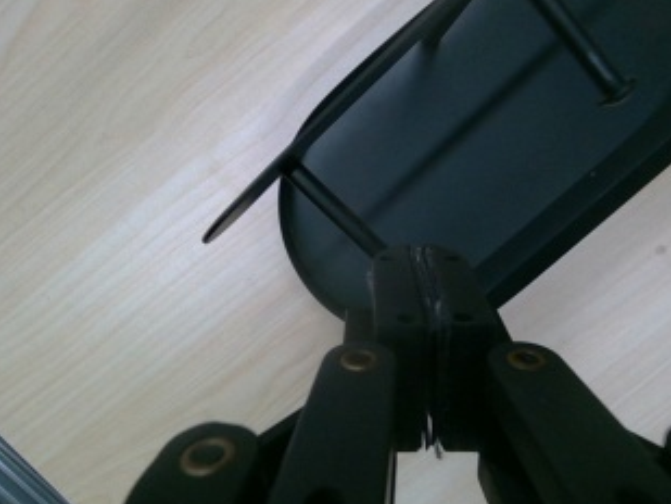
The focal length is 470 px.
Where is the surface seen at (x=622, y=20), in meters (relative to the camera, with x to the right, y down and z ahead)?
(0.168, -0.136, 0.264)

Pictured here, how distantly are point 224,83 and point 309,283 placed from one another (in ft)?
0.424

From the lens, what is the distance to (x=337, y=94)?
0.276 meters

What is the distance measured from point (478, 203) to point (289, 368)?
15.9cm

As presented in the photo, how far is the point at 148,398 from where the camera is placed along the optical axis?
31.3 centimetres

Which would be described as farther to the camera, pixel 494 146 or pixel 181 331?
pixel 181 331

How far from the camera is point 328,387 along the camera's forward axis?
0.221 ft

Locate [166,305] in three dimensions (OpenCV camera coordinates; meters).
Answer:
(-0.106, 0.033, 0.304)

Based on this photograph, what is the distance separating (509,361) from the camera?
71 mm

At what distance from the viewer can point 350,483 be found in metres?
0.051

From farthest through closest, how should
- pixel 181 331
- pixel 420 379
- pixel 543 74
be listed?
pixel 181 331, pixel 543 74, pixel 420 379

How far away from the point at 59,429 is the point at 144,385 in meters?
0.065

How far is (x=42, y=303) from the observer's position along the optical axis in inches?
12.09

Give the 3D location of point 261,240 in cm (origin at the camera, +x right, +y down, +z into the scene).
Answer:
(-4.5, -0.7, 29.6)

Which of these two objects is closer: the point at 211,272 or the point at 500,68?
the point at 500,68

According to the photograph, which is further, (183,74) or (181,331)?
(181,331)

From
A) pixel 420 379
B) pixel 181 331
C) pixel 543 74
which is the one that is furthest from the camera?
pixel 181 331

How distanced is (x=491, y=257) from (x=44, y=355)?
0.951 ft

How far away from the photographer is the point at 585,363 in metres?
0.298

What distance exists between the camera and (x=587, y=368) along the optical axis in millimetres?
299

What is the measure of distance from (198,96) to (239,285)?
4.56 inches

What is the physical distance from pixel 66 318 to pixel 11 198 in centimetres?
7.9

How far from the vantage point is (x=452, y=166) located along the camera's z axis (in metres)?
0.281
